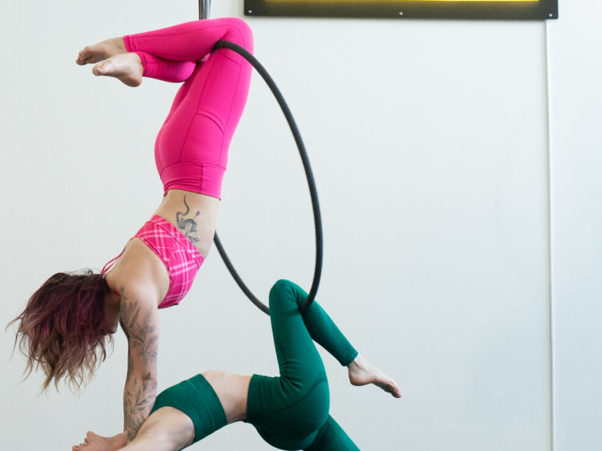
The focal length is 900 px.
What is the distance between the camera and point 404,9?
4843mm

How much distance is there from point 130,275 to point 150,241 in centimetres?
14

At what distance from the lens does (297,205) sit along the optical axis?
15.6 ft

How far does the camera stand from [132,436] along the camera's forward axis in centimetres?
265

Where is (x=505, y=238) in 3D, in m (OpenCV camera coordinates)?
(1.07, 0.07, 4.59)

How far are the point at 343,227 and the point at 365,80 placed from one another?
0.79 m

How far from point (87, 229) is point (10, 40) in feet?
3.56

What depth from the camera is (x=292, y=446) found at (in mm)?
2786

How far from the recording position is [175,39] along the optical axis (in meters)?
2.86

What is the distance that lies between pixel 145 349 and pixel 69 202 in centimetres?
244

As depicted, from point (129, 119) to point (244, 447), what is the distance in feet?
5.92

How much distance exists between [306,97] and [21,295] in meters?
1.77

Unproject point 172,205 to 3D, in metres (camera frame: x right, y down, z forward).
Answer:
(-0.38, -0.06, 2.84)

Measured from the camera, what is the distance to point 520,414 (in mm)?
4431

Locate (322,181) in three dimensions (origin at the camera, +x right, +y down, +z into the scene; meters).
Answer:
(0.13, -0.22, 4.75)

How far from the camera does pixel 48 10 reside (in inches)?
201

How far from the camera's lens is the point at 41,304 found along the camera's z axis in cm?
269

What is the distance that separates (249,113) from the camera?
16.0ft
